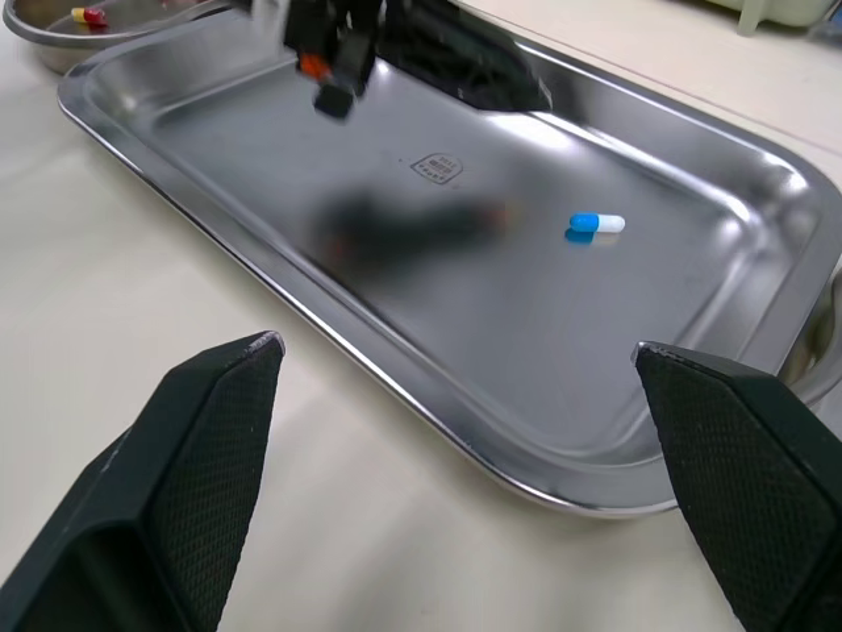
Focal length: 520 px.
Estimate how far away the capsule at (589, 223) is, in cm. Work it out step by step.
Actual size ≈ 2.3 cm
Edge pixels: (570, 223), (624, 223)
Apparent size = 624 − 570 = 54 px
Depth = focal length × actual size / apparent size = 520 × 2.3 / 54 = 22.1 cm
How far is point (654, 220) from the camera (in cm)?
22.5
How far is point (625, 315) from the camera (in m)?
0.190
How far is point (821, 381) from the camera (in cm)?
15.5
